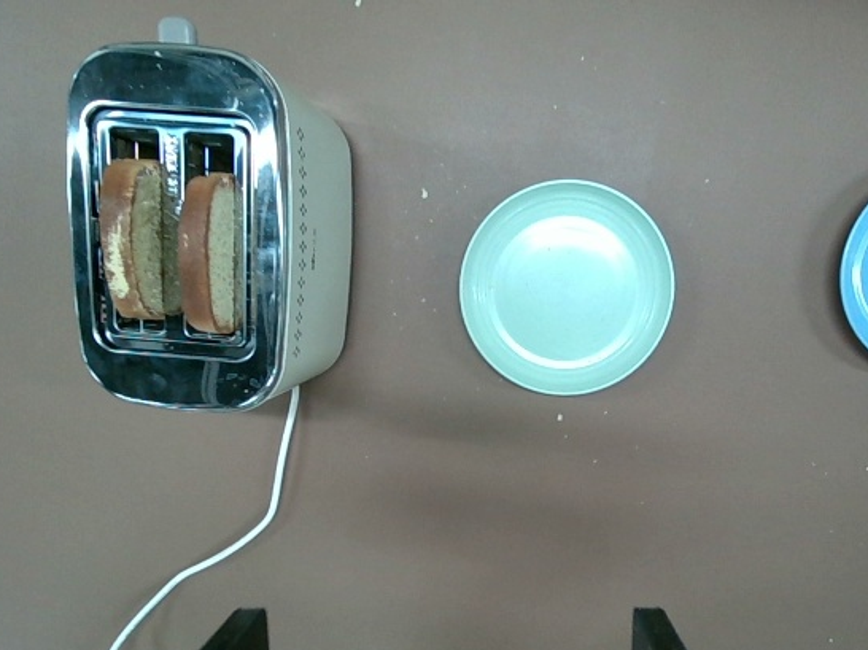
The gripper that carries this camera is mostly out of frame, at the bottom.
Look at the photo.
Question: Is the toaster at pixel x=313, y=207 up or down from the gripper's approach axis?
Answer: up

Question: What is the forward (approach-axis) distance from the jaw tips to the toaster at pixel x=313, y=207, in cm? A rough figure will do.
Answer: 33

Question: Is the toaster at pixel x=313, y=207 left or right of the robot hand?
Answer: left

